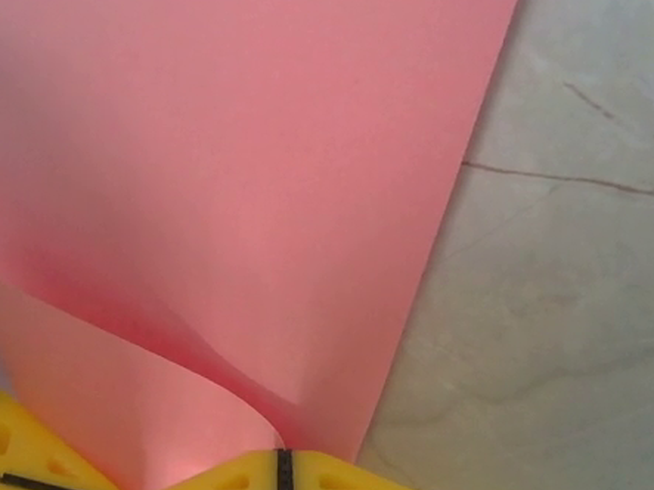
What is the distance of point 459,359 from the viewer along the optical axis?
0.277ft

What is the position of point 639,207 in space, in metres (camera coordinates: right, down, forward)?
(0.037, -0.004, 0.072)

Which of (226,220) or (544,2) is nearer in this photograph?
(544,2)

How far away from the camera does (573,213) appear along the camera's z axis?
2.94 inches

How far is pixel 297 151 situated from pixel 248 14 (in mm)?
21

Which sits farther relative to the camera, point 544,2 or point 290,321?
point 290,321

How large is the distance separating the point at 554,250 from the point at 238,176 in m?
0.047

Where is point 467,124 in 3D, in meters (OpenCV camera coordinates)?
(0.018, -0.016, 0.077)

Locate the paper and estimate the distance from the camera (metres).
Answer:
[239,130], 0.090 metres

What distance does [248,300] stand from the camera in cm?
9.6

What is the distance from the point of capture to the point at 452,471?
89mm

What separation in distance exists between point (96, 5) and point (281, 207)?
47mm

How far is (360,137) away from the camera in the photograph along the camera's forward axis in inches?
3.27

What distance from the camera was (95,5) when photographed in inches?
3.78

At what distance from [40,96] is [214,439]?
0.071 metres

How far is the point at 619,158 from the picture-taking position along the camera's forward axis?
0.235ft

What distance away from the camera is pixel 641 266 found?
73 mm
